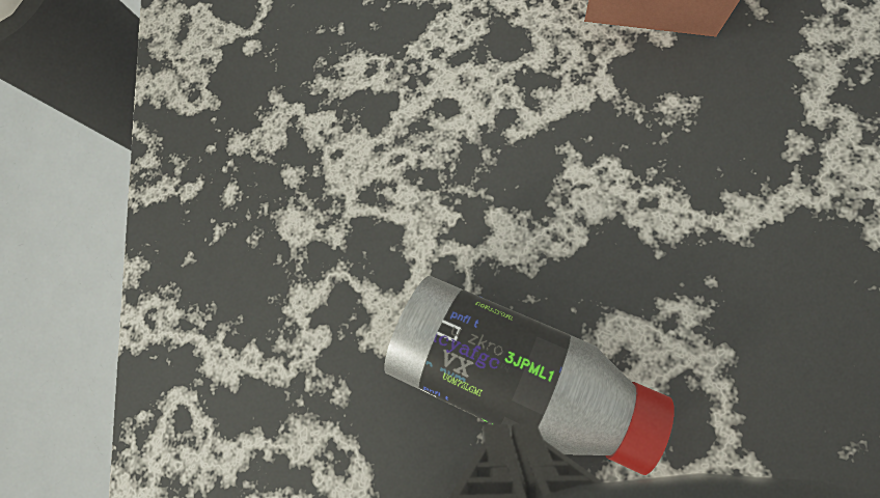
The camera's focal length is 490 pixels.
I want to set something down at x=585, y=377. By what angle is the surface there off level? Roughly 23 deg
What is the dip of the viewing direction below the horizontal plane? Roughly 75 deg
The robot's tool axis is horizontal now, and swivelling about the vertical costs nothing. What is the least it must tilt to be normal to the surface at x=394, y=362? Roughly 45 deg
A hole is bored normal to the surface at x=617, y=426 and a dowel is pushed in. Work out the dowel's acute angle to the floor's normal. Roughly 25 deg
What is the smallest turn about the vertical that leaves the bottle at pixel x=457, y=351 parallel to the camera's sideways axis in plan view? Roughly 24 deg
